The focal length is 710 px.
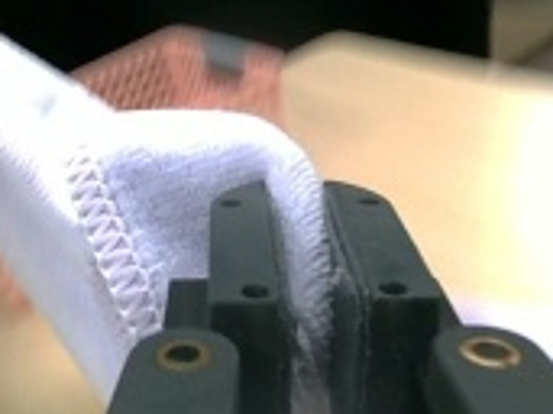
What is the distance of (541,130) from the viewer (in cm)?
56.4

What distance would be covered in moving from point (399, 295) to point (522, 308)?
35.8 centimetres

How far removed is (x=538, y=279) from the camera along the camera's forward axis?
0.429 meters

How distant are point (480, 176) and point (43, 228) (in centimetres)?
43.2

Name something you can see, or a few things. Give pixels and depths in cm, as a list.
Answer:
- stitched hem [114,234]: 12.2 cm

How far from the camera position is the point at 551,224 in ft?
1.532

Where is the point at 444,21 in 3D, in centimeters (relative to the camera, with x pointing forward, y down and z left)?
(150.6, -39.3, -35.2)

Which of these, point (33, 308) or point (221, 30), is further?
point (221, 30)

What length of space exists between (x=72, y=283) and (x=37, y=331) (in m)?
0.386

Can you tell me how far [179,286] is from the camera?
9.1 cm

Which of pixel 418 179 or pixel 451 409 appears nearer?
pixel 451 409

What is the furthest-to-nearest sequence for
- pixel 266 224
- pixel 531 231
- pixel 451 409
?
pixel 531 231, pixel 266 224, pixel 451 409

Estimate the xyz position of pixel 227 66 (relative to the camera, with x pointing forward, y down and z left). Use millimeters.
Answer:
(631, -127, 45)

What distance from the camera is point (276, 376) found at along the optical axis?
3.18 inches

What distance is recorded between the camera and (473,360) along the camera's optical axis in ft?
0.233

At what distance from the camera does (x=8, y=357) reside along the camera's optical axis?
1.587 ft

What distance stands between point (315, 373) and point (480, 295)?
354 mm

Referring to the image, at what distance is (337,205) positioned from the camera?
0.352 ft
